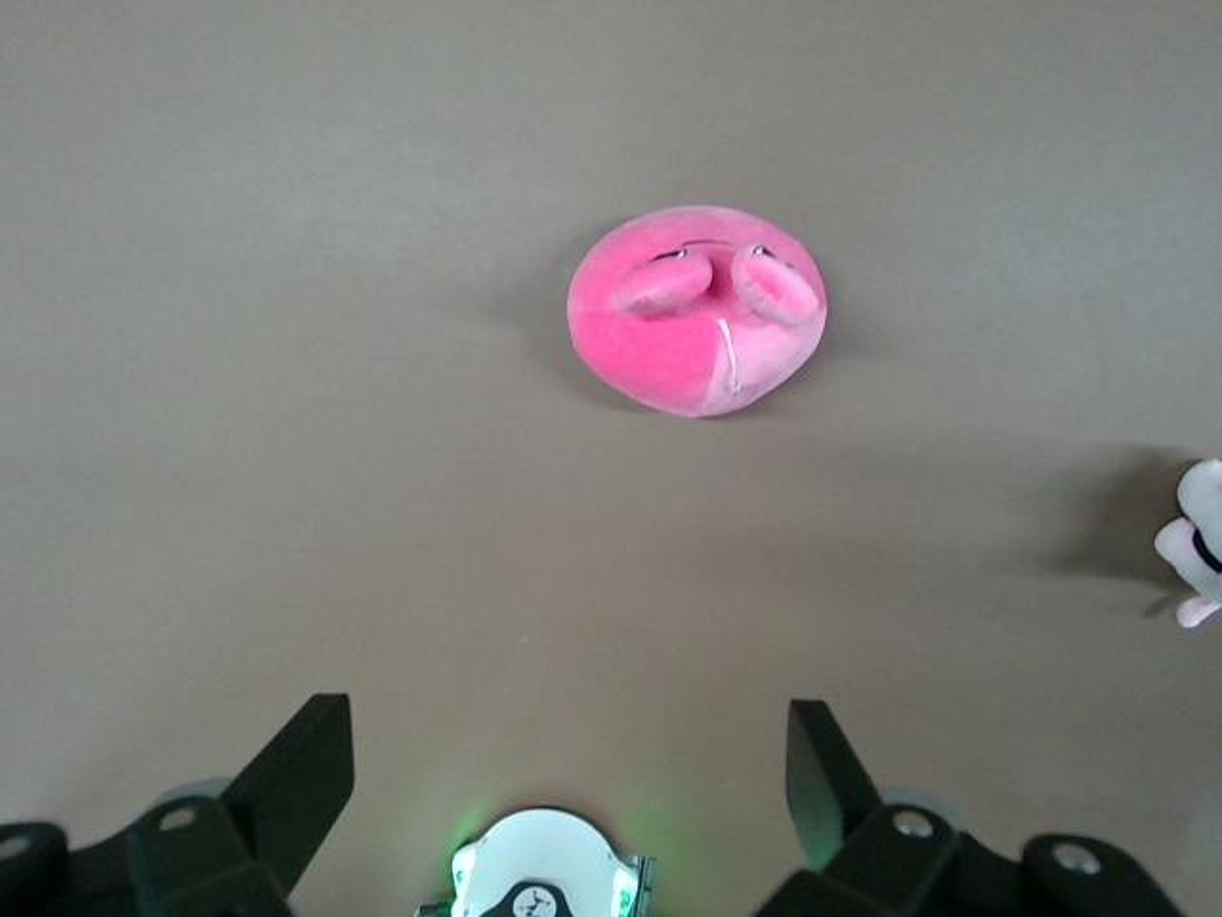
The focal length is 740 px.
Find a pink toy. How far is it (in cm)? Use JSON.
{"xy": [697, 306], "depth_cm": 46.7}
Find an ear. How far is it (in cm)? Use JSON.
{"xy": [774, 291], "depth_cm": 43.2}
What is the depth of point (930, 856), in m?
0.098
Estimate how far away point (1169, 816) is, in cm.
68.0
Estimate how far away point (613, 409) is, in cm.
62.9
